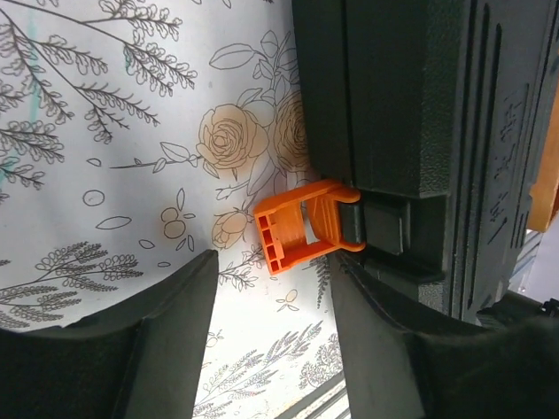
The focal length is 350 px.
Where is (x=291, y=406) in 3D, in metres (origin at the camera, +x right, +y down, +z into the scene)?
(0.008, 0.132, 0.227)

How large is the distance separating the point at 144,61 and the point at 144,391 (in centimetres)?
9.5

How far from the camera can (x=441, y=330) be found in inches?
2.61

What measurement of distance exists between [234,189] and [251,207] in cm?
1.4

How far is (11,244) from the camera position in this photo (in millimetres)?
100

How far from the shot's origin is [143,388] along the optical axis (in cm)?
6.9

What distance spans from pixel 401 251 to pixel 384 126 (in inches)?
2.25

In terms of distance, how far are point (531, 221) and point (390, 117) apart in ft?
1.265

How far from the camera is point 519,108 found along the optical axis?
0.160 metres

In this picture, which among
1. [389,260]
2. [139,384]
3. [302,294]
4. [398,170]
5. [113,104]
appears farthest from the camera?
[302,294]

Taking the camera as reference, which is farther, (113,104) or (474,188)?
(474,188)

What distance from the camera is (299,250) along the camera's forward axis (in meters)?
0.172

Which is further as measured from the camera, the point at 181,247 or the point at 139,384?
the point at 181,247

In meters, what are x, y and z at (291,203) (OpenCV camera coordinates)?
(0.005, -0.003, 0.155)

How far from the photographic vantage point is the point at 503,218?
19.1 cm

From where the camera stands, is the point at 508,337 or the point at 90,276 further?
the point at 90,276

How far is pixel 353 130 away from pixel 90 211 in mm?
99

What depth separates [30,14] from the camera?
89 millimetres

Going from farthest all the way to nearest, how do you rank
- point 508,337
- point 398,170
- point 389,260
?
1. point 389,260
2. point 398,170
3. point 508,337

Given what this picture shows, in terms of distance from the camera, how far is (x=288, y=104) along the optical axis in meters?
0.154

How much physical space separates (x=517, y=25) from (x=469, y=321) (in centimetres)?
15.5

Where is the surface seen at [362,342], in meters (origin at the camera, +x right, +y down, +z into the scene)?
(0.023, 0.037, 0.094)

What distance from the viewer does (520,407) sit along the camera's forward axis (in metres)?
0.039
